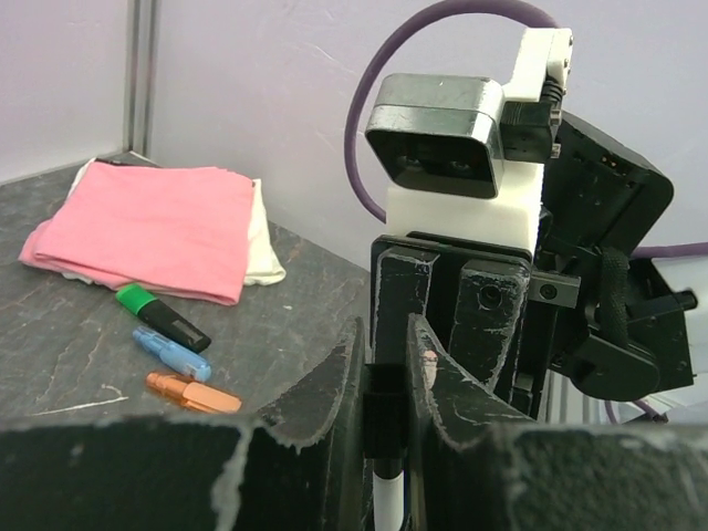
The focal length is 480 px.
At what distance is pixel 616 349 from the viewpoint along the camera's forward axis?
0.748 feet

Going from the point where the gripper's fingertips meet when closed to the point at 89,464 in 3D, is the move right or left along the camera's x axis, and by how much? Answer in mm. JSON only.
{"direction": "left", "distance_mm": 29}

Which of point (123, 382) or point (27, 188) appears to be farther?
point (27, 188)

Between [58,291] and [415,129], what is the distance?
47.1cm

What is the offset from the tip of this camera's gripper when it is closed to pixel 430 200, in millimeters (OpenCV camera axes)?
(19, -44, 33)

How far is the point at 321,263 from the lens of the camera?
66.6cm

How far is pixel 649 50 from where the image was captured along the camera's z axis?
18.63 inches

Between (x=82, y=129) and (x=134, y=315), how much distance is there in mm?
367

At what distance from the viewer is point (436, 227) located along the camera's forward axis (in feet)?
0.604

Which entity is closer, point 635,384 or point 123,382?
point 635,384

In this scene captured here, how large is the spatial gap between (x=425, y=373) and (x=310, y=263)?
22.33 inches

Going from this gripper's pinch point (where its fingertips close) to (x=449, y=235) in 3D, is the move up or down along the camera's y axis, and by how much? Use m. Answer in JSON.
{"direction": "up", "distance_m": 0.031}

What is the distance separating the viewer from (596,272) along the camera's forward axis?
23.2 cm

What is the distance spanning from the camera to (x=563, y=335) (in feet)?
0.783

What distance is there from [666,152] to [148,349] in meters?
0.578

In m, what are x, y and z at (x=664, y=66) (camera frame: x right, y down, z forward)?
(0.327, -0.210, 0.474)

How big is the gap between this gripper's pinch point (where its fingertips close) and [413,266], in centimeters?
2.8

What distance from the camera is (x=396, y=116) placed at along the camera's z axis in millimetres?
152

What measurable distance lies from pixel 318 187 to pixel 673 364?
54.7cm

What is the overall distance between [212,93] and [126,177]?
0.595 feet

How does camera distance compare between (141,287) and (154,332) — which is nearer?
(154,332)

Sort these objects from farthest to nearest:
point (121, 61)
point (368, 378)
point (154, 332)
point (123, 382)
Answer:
point (121, 61)
point (154, 332)
point (123, 382)
point (368, 378)

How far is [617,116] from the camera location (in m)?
0.511

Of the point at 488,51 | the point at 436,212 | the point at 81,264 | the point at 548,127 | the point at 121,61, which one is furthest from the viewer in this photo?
the point at 121,61

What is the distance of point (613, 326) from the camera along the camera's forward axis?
0.228m

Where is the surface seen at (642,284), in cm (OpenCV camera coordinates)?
(16.1, 1.1, 25.3)

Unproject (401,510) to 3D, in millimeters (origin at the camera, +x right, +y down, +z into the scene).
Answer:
(15, 78, 151)
